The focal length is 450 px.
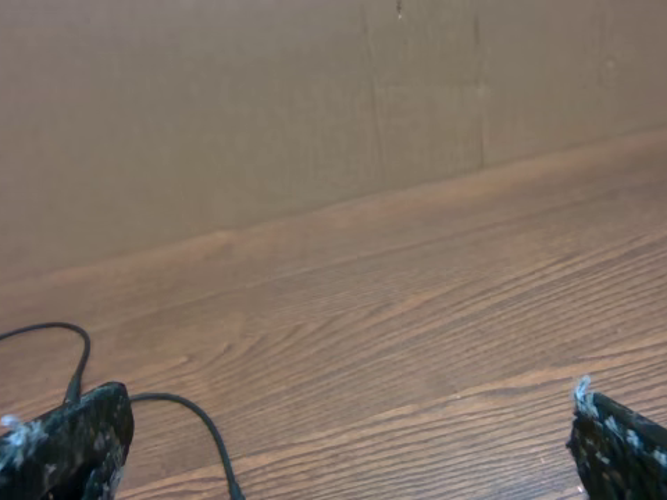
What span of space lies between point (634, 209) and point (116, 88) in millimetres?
598

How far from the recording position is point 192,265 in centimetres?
54.9

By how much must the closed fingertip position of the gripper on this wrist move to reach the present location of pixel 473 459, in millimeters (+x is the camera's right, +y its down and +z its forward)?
(78, 90, 166)

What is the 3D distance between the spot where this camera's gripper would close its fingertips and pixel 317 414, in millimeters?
234

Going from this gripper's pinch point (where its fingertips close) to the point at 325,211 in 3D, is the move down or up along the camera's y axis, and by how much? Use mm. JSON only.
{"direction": "up", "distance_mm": 85}

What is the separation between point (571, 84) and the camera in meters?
0.610

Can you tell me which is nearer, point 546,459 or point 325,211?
point 546,459

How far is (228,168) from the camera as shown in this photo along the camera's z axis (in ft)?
1.949

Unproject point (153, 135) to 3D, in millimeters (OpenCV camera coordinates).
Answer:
(-219, -140, 564)

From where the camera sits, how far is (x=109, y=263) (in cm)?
60.3

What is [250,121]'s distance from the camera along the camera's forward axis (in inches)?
22.54

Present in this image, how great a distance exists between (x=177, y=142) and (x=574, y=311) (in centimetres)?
48.1

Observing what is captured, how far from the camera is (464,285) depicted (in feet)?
1.341

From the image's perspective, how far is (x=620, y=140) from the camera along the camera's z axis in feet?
2.078

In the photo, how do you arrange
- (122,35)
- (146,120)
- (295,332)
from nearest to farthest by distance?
1. (295,332)
2. (122,35)
3. (146,120)

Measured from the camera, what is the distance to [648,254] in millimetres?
393

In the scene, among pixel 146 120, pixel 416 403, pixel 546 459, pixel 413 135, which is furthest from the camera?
pixel 413 135

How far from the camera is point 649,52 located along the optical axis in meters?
0.606

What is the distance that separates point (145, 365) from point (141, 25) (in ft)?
1.217

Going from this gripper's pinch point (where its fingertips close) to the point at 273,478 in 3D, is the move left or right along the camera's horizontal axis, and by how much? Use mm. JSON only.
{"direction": "left", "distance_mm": 41}

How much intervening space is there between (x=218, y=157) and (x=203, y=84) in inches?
3.53

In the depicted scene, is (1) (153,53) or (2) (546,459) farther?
(1) (153,53)

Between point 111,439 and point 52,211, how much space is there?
0.591m

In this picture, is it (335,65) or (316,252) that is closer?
(316,252)

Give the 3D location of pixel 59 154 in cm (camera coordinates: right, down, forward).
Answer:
(-32.8, -11.4, 55.7)

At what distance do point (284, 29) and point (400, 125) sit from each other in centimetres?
18.8

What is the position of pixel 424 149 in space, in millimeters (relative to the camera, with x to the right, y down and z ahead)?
(127, -140, 621)
